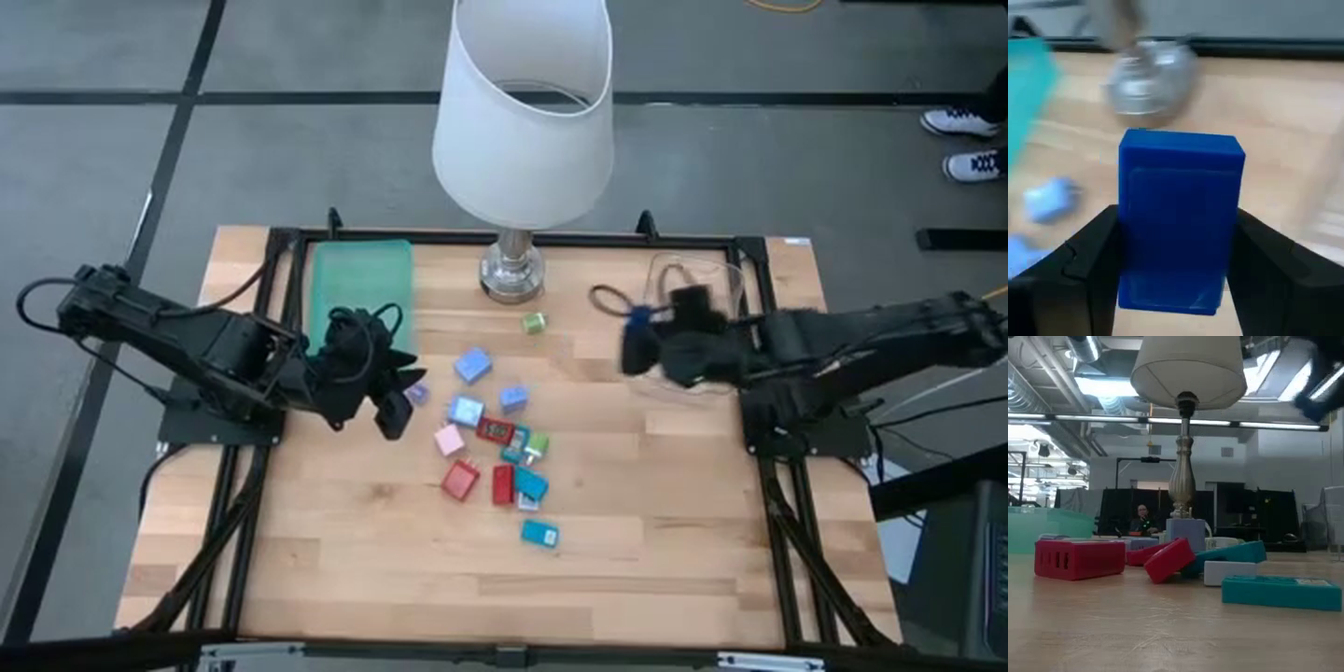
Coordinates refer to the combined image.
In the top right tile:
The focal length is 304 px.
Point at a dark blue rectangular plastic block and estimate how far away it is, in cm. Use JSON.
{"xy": [1181, 219], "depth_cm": 8.7}
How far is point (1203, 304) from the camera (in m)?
0.097
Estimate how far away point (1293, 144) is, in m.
0.332
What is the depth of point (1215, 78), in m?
0.412
